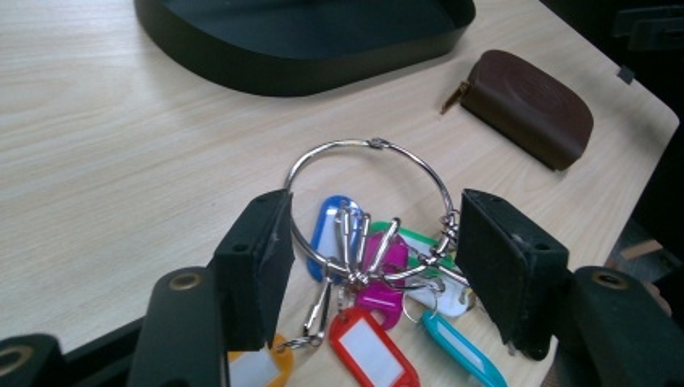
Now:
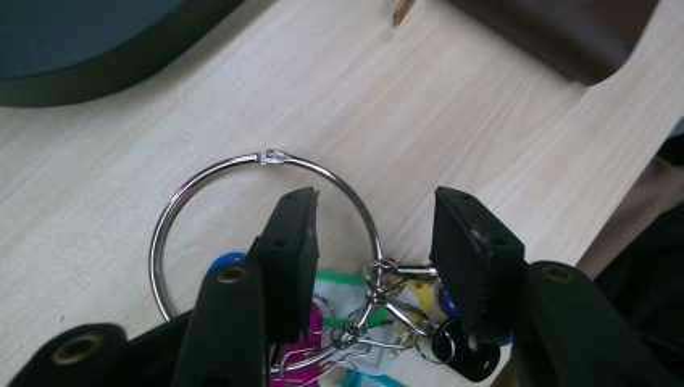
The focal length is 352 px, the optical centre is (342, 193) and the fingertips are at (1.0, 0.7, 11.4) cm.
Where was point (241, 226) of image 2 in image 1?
[346, 185]
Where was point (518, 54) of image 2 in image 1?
[516, 147]
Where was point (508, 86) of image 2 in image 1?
[513, 162]
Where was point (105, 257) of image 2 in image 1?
[255, 175]
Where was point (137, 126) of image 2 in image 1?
[290, 116]
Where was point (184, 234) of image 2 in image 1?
[308, 179]
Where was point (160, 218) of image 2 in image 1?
[297, 164]
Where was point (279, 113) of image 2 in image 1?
[376, 134]
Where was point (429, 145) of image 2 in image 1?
[469, 178]
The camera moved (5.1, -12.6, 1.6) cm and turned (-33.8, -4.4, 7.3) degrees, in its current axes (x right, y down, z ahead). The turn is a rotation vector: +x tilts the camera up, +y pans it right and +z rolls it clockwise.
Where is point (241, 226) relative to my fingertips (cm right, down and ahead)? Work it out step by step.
Match in image 1: (346, 185)
Lens distortion: small
With the camera's turn undone = (346, 185) rotated by (33.8, 4.4, -7.3) degrees = (361, -57)
Shift in y = -57 − 226 = -283 px
Pixels from centre = -57 − 193 = -250 px
Depth = (focal length × move down − pixels from centre × move ahead) ÷ shift = (352 × (-12.6) − (-250) × 1.6) ÷ (-283) = (-4435.2 − (-400)) ÷ (-283) = -4035.2 ÷ (-283) = 14.3 cm
Right of the camera = (x − centre x) × depth ÷ focal length = (241 − 342) × 14.3 ÷ 352 = -4.1 cm
Down from the camera = (y − centre y) × depth ÷ focal length = (226 − 193) × 14.3 ÷ 352 = 1.3 cm
Offset = (right, down, depth) − fingertips = (-4.1, 1.3, 14.3) − (1.0, 0.7, 11.4) = (-5.1, 0.6, 2.9) cm
If I closed now, would that point be between the fingertips? no
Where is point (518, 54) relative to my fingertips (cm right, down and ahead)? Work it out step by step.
Match in image 1: (516, 147)
Lens distortion: small
With the camera's turn undone = (516, 147) rotated by (33.8, 4.4, -7.3) degrees = (595, -165)
Shift in y = -165 − 54 = -219 px
Pixels from centre = -165 − 193 = -358 px
Depth = (focal length × move down − pixels from centre × move ahead) ÷ shift = (352 × (-12.6) − (-358) × 1.6) ÷ (-219) = (-4435.2 − (-572.8)) ÷ (-219) = -3862.4 ÷ (-219) = 17.6 cm
Right of the camera ≈ 8.9 cm
Down from the camera ≈ -7.1 cm
Offset = (right, down, depth) − fingertips = (8.9, -7.1, 17.6) − (1.0, 0.7, 11.4) = (7.9, -7.8, 6.2) cm
If I closed now, would that point be between the fingertips? no
